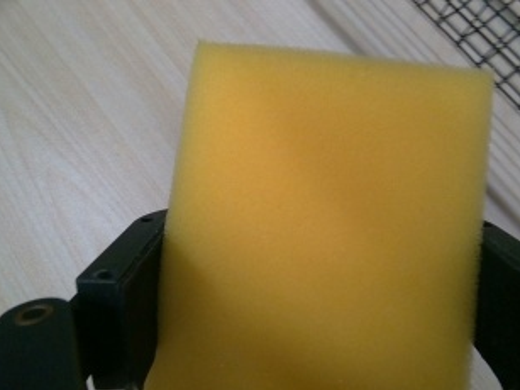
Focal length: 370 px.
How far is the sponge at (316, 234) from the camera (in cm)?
8.2
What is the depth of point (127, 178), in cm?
17.1
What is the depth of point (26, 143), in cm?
17.8
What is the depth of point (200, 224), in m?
0.081
